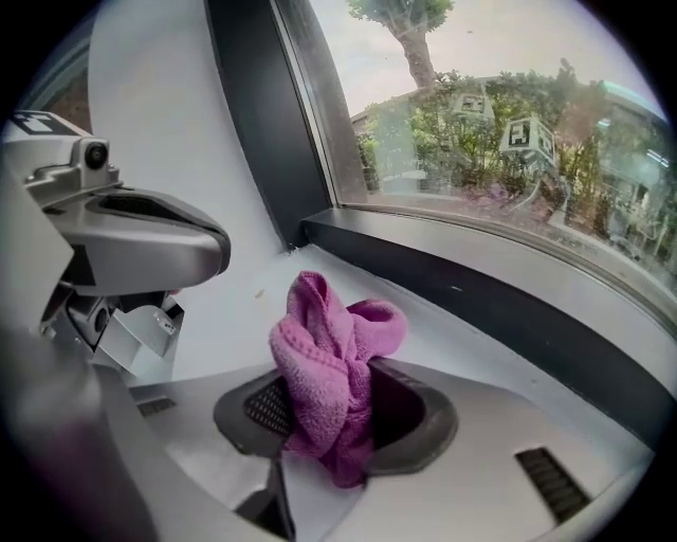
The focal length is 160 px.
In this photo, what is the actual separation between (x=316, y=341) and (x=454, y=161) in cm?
22.1

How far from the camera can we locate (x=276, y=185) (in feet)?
0.76

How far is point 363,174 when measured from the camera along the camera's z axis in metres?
0.25

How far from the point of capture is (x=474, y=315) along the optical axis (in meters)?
0.10

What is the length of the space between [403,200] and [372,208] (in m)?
0.05

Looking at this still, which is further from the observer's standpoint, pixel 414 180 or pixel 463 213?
pixel 414 180

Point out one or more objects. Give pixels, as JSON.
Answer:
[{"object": "cloth", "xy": [327, 360]}]

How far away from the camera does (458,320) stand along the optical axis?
11.0 cm

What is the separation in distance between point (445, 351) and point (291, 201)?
0.29 meters

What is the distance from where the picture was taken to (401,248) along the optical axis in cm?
13.1

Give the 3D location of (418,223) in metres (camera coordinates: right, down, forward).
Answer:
(0.083, -0.053, 0.153)

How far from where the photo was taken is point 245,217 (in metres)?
0.26

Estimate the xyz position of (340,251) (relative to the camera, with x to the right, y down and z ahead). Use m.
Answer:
(0.002, -0.034, 0.228)

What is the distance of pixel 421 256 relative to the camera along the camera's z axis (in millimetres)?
117

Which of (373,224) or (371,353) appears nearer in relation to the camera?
(371,353)

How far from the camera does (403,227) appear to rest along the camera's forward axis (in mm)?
155

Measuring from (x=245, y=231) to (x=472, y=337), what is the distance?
0.35 meters

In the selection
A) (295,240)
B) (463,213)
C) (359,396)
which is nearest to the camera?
(359,396)
